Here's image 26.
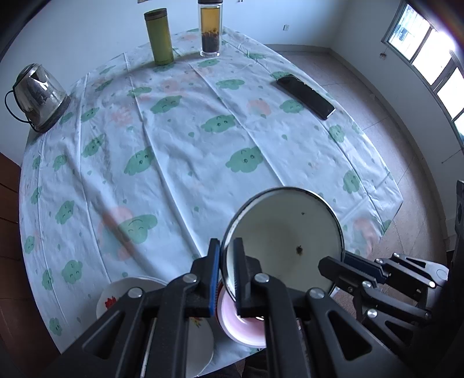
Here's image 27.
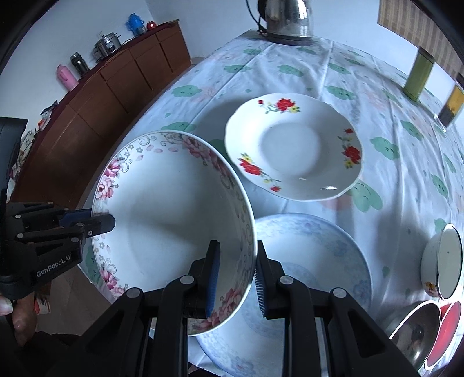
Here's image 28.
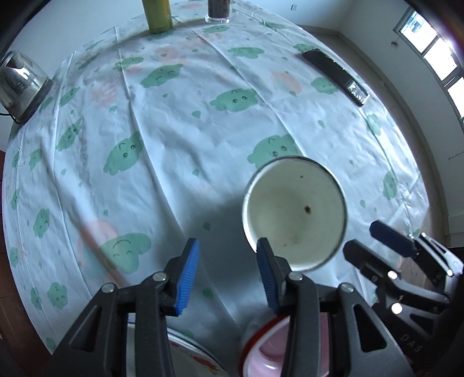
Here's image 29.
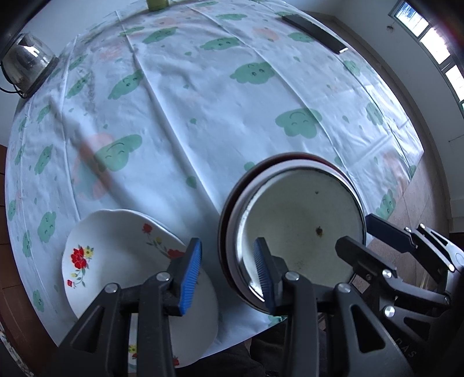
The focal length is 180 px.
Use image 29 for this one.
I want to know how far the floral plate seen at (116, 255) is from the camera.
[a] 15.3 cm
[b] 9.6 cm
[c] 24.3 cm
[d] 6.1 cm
a
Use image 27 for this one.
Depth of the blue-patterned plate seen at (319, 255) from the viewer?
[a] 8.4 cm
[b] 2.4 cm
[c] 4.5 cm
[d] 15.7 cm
d
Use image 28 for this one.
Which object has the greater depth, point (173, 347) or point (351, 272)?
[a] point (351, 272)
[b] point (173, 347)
a
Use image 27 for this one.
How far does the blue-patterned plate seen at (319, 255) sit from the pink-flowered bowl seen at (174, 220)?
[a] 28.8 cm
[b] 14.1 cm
b
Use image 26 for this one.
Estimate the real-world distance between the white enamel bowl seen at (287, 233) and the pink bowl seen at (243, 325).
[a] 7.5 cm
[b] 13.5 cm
b
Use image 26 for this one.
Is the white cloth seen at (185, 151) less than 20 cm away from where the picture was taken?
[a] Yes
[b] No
b
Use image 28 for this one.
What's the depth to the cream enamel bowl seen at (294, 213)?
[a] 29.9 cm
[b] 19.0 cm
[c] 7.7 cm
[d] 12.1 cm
b
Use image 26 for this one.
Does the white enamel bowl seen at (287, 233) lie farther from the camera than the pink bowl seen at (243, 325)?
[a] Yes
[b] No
b
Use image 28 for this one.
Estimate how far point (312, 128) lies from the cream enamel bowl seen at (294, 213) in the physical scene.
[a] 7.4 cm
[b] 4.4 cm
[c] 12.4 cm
c
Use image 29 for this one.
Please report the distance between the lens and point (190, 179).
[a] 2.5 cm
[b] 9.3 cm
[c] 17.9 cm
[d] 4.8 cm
c
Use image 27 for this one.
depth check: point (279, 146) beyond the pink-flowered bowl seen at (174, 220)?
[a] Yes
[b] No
a
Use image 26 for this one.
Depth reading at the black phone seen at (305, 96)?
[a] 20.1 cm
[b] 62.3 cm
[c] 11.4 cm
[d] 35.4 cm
d
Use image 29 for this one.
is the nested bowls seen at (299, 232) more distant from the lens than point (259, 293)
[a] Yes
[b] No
a
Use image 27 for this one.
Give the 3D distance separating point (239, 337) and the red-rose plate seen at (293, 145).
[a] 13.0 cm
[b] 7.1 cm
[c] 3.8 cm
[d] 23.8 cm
d
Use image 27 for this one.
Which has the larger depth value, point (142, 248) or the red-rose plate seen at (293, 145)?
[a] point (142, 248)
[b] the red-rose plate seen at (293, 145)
b
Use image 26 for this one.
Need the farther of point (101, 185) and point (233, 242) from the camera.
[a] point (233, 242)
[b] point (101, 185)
b
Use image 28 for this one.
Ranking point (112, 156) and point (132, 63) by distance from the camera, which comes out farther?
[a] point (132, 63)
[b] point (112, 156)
a
